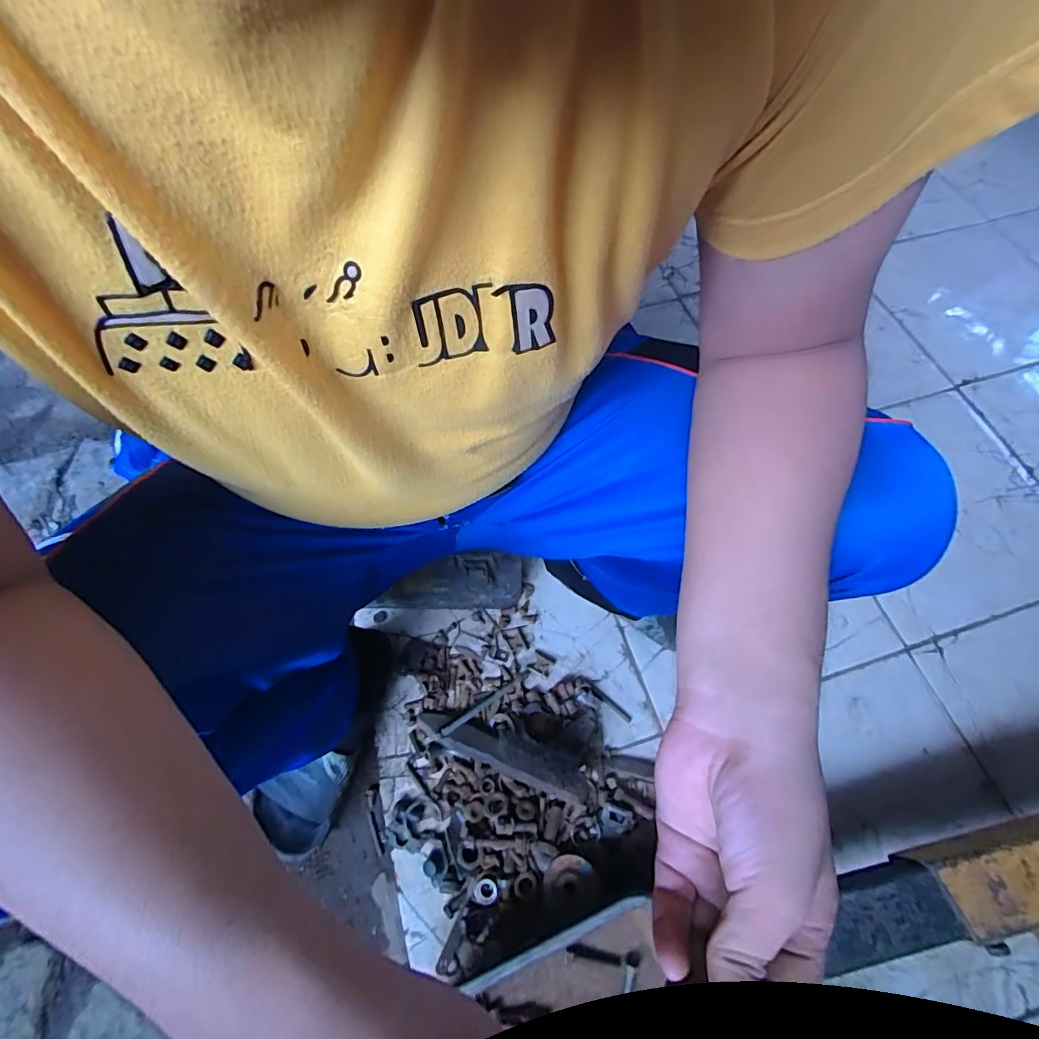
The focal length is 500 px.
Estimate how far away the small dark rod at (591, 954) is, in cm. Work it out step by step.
Edges: (566, 948), (622, 960)
Actual span: about 6.9 cm
Span in the image = sqrt((622 - 566)^2 + (960 - 948)^2) = 57 px
Depth = focal length * actual span / span in the image = 500 * 6.9 / 57 = 60.5 cm
